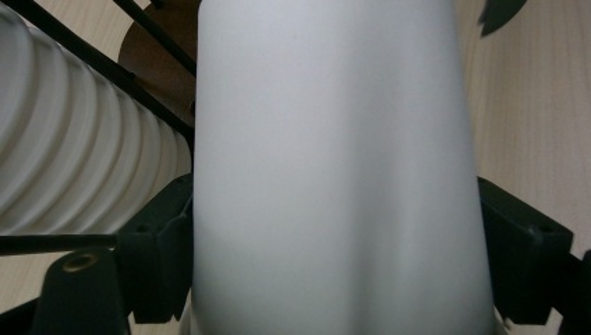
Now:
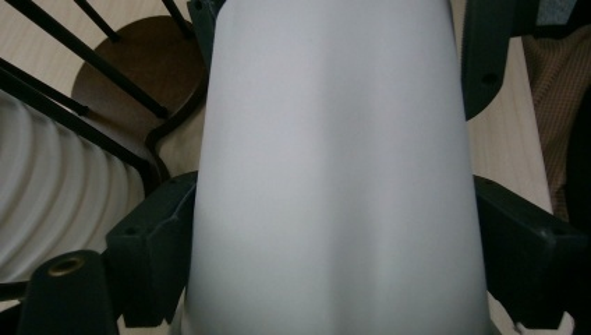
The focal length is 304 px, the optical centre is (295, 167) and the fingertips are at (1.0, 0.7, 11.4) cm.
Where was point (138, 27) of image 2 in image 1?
out of view
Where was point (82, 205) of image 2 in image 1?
[138, 168]
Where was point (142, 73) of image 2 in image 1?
[186, 40]
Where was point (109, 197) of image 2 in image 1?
[161, 162]
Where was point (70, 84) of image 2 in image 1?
[116, 50]
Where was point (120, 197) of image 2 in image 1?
[170, 162]
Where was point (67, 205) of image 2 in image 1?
[126, 167]
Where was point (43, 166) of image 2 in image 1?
[107, 128]
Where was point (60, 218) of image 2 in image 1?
[120, 178]
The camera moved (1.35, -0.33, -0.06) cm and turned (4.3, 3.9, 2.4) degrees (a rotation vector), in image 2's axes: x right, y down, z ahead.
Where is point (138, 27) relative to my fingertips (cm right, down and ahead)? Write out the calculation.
In image 1: out of view, so can't triangulate
Estimated depth: about 23.2 cm
Right of the camera: about -12.1 cm
Down from the camera: about -10.8 cm
From the fingertips = (right, down, depth) - fingertips = (-12.1, -10.8, 23.2) - (1.0, 0.7, 11.4) = (-13.1, -11.5, 11.8) cm
Between the fingers? no
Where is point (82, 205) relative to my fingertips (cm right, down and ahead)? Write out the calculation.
In image 1: (138, 168)
Lens distortion: small
With the camera's turn undone = (138, 168) rotated by (-4.3, -3.9, -2.4) degrees = (111, 199)
Shift in x = 111 - 82 = 29 px
Pixels from centre = 111 - 295 = -184 px
Depth = (focal length * move right - pixels from centre * move ahead) / shift = (304 * 1.35 - (-184) * (-0.06)) / 29 = (410.4 - 11.04) / 29 = 399.36 / 29 = 13.8 cm
Right of the camera: about -9.8 cm
Down from the camera: about 1.8 cm
From the fingertips = (right, down, depth) - fingertips = (-9.8, 1.8, 13.8) - (1.0, 0.7, 11.4) = (-10.8, 1.1, 2.4) cm
Between the fingers? no
